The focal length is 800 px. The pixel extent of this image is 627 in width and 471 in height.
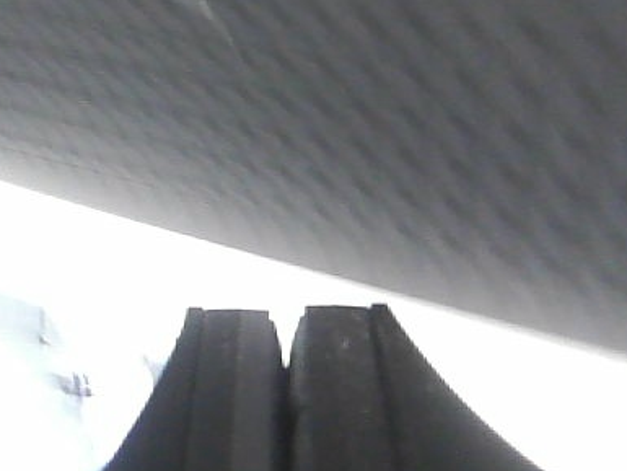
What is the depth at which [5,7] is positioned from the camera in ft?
0.982

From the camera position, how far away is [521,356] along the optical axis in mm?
279

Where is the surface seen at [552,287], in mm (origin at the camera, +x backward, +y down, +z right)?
(-258, 16, 74)

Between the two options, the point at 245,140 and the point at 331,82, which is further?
the point at 245,140

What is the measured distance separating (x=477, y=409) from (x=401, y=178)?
0.355 feet

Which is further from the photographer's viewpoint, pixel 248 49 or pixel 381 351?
pixel 248 49

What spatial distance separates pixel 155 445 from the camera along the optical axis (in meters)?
0.084

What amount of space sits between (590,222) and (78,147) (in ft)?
0.666

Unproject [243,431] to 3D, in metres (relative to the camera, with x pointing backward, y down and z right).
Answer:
(-0.085, 0.020, -0.007)

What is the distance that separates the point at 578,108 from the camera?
0.701ft

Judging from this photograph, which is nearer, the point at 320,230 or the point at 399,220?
the point at 399,220

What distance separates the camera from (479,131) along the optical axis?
0.763 feet

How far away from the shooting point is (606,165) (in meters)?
0.221

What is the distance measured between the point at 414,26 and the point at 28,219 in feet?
0.815

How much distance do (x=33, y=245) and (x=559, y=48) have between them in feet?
1.026

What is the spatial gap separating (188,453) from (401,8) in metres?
0.165

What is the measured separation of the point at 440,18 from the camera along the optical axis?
21.5 centimetres

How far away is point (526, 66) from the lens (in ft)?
0.696

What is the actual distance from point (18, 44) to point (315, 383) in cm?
26.3

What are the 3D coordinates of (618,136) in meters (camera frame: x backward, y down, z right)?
(-0.214, -0.026, 0.079)

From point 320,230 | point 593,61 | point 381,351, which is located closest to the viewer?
point 381,351

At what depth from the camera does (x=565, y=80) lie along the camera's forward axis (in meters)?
0.210

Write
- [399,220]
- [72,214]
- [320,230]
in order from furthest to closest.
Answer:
[72,214]
[320,230]
[399,220]
